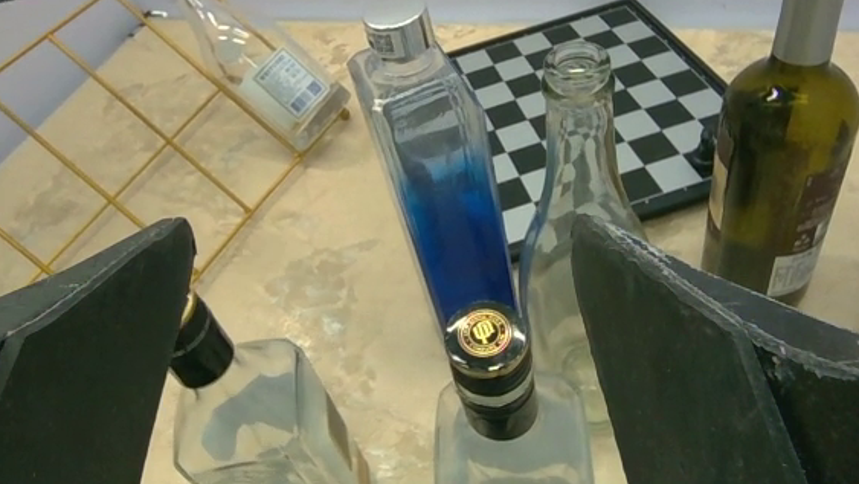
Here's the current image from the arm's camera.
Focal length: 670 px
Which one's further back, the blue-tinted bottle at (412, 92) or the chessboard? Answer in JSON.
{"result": "chessboard"}
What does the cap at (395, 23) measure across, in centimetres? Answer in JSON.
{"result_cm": 3.2}
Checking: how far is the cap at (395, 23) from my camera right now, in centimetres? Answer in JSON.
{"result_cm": 32.8}
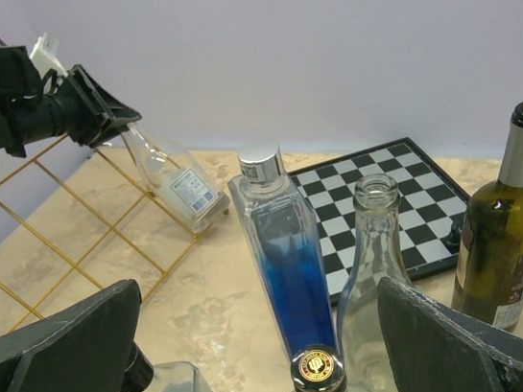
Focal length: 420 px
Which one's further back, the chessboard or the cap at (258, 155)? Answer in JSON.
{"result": "chessboard"}
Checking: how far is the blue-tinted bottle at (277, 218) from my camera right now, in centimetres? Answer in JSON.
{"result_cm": 34.1}
